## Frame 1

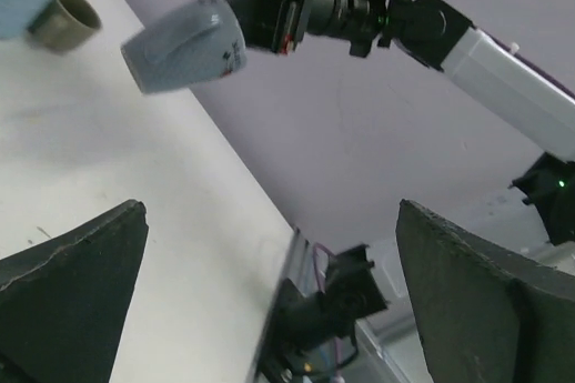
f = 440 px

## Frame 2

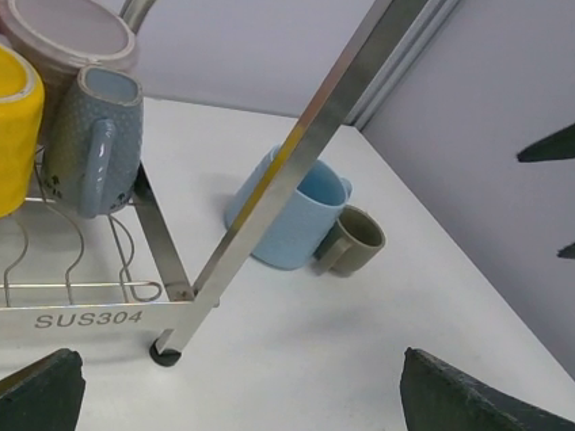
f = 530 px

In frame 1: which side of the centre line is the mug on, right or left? Left.
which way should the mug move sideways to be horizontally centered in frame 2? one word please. Right.
